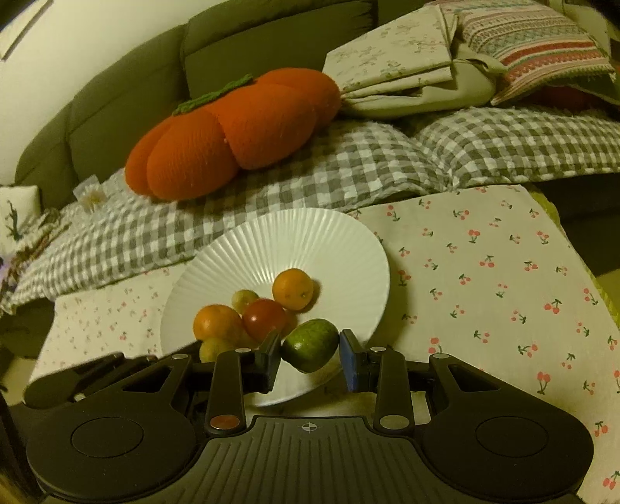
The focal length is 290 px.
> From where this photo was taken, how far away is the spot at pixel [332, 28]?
Looks like 56.9 cm.
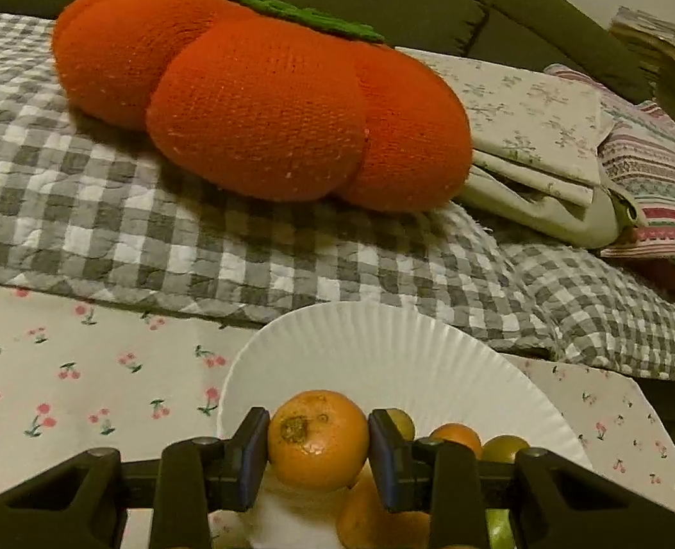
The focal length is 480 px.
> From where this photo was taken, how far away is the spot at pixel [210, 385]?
Looks like 23.5 cm.
